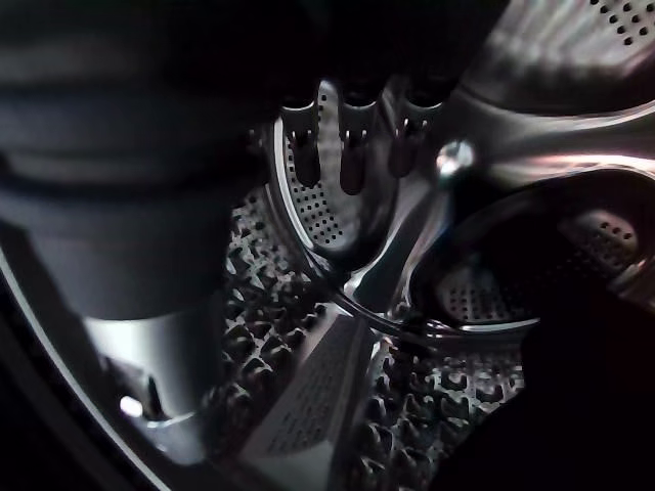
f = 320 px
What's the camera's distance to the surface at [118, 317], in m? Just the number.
0.066
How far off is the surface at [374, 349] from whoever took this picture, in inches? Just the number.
18.0
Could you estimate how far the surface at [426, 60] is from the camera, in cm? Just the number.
7.7
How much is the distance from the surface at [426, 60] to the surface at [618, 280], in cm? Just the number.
48.5
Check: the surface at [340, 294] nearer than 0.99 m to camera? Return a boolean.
True
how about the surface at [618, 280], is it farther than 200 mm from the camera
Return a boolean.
True
